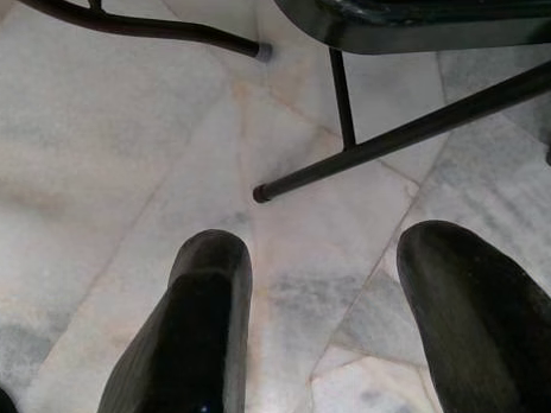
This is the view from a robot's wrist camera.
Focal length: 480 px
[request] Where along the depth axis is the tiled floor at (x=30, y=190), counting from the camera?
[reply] 65.5 centimetres.
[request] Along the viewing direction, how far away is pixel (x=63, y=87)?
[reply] 68.0 centimetres.
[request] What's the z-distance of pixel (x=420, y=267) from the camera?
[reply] 9.1 centimetres.
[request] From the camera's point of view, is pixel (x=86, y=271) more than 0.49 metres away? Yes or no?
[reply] Yes.
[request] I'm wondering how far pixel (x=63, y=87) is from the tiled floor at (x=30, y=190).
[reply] 15.4 centimetres.
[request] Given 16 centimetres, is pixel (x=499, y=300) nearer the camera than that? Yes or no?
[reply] Yes.
